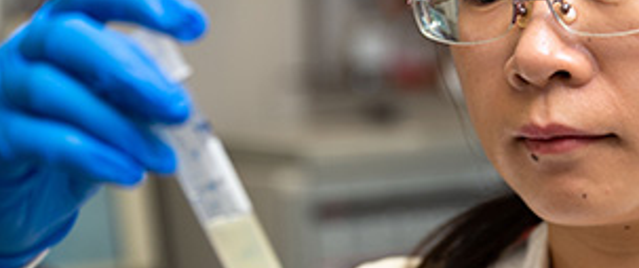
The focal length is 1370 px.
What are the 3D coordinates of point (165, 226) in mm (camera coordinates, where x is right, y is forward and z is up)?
(-361, 3238, -218)

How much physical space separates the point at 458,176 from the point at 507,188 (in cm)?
210

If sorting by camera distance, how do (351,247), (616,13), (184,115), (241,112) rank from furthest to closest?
1. (241,112)
2. (351,247)
3. (616,13)
4. (184,115)

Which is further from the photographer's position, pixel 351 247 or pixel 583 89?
pixel 351 247

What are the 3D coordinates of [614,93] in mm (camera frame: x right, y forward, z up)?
(216, 989, 29)

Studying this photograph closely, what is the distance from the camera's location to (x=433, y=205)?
3417 millimetres

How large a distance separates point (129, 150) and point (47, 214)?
0.34ft

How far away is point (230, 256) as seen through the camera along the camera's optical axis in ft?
2.88

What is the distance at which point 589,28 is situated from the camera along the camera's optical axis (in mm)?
991

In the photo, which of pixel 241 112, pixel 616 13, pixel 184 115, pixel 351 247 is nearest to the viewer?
pixel 184 115

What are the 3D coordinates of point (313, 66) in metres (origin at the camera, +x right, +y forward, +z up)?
(-0.02, 4.19, 0.21)

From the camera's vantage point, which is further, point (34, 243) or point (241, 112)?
point (241, 112)

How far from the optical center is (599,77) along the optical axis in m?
0.99

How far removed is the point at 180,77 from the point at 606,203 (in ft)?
1.08

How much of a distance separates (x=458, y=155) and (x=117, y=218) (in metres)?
0.86

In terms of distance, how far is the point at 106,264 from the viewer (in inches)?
126

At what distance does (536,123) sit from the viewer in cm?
100

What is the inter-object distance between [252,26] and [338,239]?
1.03 meters

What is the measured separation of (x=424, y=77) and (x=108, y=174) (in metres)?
3.29

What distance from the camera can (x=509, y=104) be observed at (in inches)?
40.7

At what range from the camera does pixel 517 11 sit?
3.35 ft

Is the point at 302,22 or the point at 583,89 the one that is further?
the point at 302,22

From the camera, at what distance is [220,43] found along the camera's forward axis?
405cm
